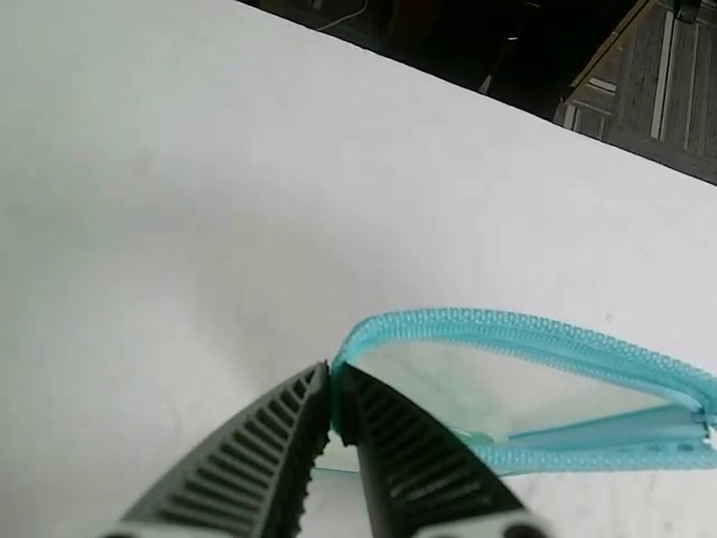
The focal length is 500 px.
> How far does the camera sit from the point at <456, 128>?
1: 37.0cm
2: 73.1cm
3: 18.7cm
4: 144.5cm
1
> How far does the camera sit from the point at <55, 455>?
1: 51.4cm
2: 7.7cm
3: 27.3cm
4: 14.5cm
3
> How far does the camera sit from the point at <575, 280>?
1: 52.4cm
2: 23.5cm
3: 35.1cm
3
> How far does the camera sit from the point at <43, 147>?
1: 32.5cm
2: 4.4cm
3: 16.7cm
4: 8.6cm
1
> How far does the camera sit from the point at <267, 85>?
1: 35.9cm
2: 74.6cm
1
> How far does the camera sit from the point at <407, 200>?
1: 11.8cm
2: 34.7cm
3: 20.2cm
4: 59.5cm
2
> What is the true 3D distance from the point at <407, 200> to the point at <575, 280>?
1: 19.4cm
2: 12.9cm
2
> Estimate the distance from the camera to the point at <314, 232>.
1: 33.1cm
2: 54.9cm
1
